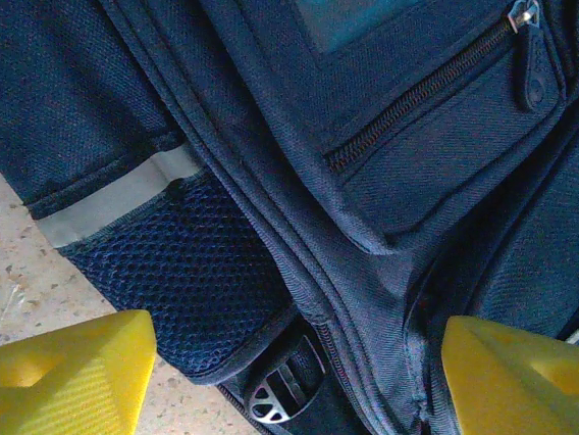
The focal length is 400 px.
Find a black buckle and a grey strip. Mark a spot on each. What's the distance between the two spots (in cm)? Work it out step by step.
Black buckle: pixel (273, 398), depth ~ 15.3 cm
Grey strip: pixel (120, 201), depth ~ 11.5 cm
Difference in the image plane ~ 8.8 cm
Depth difference = 15.3 - 11.5 = 3.8 cm
Total distance = sqrt(difference in the image plane**2 + depth difference**2) = sqrt(8.8**2 + 3.8**2) = 9.6 cm
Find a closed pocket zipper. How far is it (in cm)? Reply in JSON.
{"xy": [425, 88], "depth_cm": 12.8}
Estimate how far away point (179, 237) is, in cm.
12.7
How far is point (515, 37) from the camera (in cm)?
14.7
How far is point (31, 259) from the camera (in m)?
0.134
